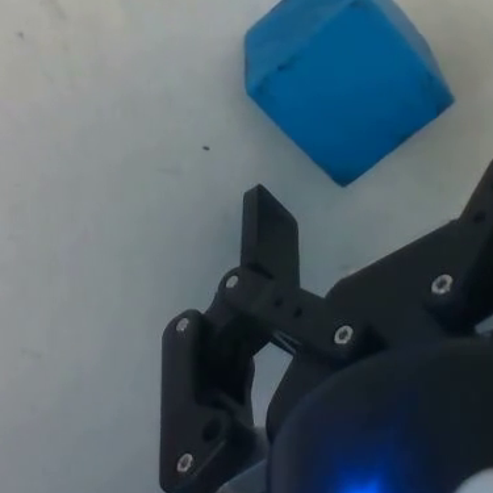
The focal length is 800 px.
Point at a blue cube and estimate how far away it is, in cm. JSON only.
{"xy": [347, 62], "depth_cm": 24.9}
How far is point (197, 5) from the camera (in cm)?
28.6
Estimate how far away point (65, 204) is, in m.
0.330
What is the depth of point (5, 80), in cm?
29.8
